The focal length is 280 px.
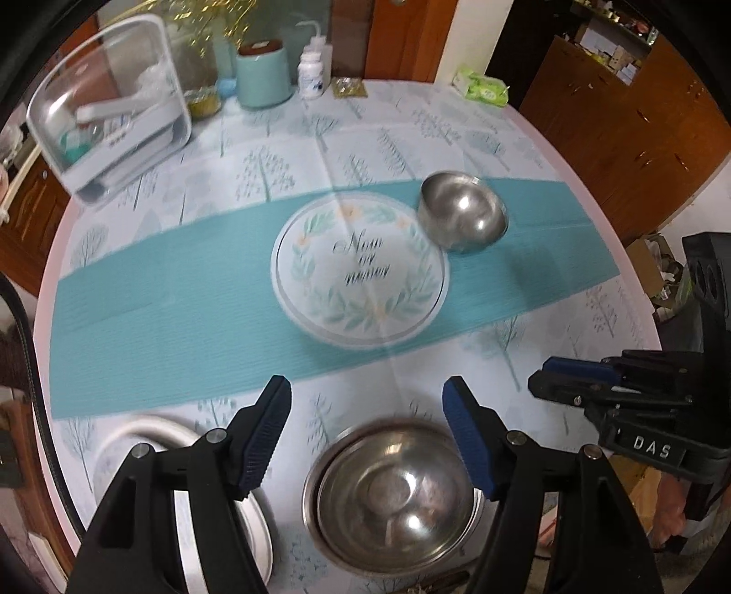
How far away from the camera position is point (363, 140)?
398 mm

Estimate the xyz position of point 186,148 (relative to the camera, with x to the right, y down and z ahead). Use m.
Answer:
(-0.315, -0.286, 0.365)

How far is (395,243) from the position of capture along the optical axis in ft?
1.067

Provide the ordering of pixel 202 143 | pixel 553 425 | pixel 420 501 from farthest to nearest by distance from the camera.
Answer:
pixel 202 143 > pixel 553 425 > pixel 420 501

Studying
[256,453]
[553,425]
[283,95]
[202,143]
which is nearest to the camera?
[256,453]

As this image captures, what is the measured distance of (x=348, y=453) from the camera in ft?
0.632

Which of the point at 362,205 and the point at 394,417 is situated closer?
the point at 394,417

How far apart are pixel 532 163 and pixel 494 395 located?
1.582 ft

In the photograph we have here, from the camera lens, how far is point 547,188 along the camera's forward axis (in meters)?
0.422

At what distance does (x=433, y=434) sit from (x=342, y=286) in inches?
6.83

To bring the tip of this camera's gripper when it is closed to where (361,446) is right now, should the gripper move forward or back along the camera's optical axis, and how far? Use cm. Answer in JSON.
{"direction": "forward", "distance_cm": 6.7}

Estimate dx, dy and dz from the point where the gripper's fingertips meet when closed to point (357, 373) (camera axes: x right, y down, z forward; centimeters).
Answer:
(-0.5, 2.6, 13.5)

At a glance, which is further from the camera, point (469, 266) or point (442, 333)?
point (469, 266)

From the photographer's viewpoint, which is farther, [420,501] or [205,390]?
[205,390]

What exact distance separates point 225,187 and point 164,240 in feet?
0.373

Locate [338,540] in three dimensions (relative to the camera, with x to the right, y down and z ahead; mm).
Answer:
(-20, 177, 161)

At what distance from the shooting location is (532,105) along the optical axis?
4.659ft

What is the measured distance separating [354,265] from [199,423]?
23.6cm

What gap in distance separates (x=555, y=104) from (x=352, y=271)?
7.118ft

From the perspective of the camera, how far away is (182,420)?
0.735ft

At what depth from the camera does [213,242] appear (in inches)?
11.83

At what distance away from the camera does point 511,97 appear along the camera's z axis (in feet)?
5.126

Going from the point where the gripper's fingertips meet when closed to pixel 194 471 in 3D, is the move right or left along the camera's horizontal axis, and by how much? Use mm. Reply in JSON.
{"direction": "left", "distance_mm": 45}

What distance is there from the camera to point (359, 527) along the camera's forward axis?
177 millimetres

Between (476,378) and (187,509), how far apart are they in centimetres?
32.8

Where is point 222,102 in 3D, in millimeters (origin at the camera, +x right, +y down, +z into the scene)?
(-309, -453, 429)

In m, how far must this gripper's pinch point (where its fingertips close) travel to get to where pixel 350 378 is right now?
0.136
